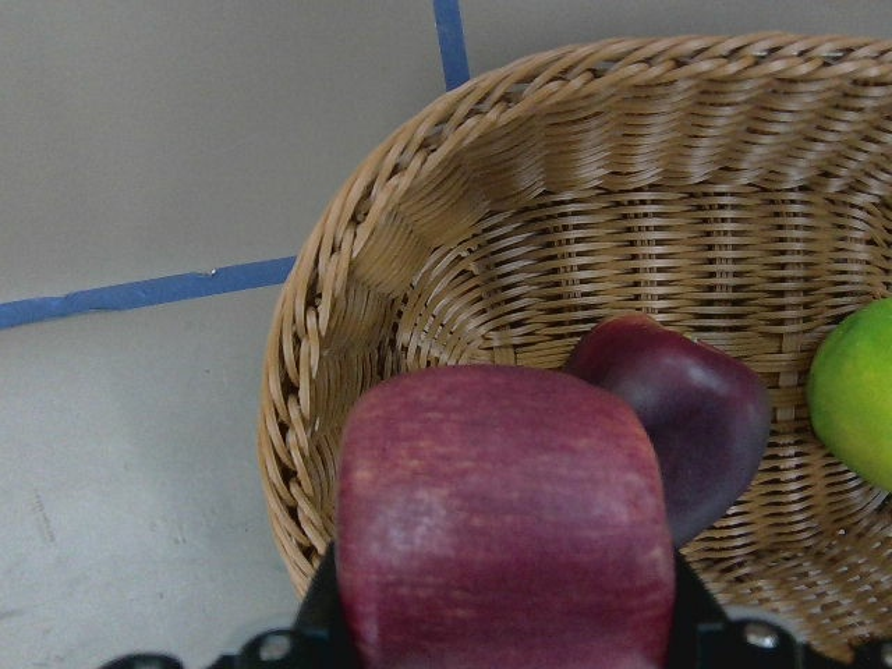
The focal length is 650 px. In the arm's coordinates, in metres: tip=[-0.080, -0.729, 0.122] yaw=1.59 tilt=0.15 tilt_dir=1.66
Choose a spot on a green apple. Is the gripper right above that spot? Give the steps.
Green apple: at (850, 377)
Where the gripper would land: (496, 567)
Gap right in the image ≈ 0.154 m
Gap up in the image ≈ 0.029 m
Image right, in the arm's axes = (cos(yaw), sin(yaw)) = (cos(1.59), sin(1.59)) = (-0.019, 1.000)
Image up, in the arm's axes = (-sin(yaw), cos(yaw)) = (-1.000, -0.019)
Move = gap right · image right + gap up · image up = 0.154 · (-0.019, 1.000) + 0.029 · (-1.000, -0.019) = (-0.032, 0.153) m
Goal = tip + move = (-0.080, -0.729) + (-0.032, 0.153) = (-0.112, -0.576) m
Distance to move = √((-0.032)² + 0.153²) = 0.156 m
Lined up (within 0.02 m)? 0.156 ≥ 0.02, so no
